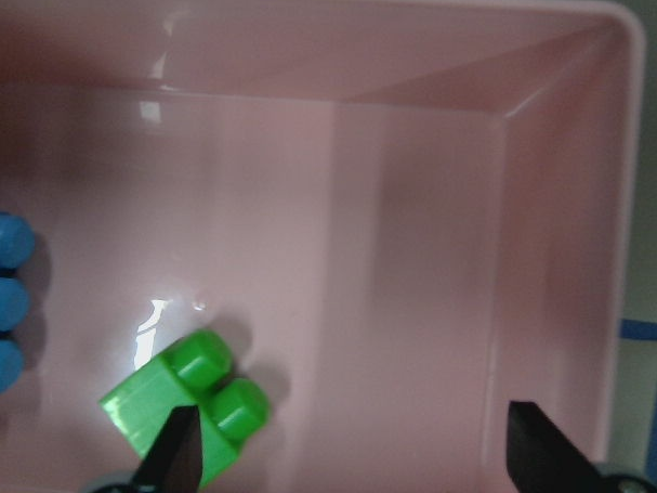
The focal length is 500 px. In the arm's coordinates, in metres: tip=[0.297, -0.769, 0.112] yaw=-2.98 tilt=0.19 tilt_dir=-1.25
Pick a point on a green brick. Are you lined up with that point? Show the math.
Green brick: pixel (166, 399)
Spot straight below the gripper: (345, 360)
Offset right in the image ≈ -0.087 m
Offset up in the image ≈ -0.012 m
Image right, in the arm's axes = (cos(yaw), sin(yaw)) = (cos(-2.98), sin(-2.98)) = (-0.987, -0.161)
Image up, in the arm's axes = (-sin(yaw), cos(yaw)) = (0.161, -0.987)
Move = offset right * image right + offset up * image up = -0.087 * (-0.987, -0.161) + (-0.012) * (0.161, -0.987) = (0.084, 0.026) m
Goal = tip + move = (0.297, -0.769) + (0.084, 0.026) = (0.381, -0.743) m
Length of the move = sqrt(0.084^2 + 0.026^2) = 0.088 m
Lined up (within 0.02 m)? 0.088 >= 0.02, so no
